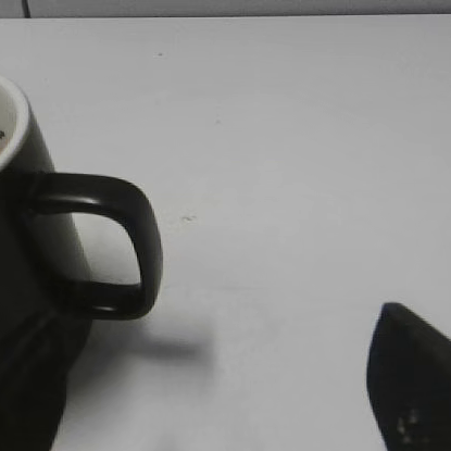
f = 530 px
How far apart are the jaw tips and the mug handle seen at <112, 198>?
about 5.2 cm
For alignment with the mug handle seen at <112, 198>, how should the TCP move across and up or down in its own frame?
left: 2.8 cm, up: 2.5 cm
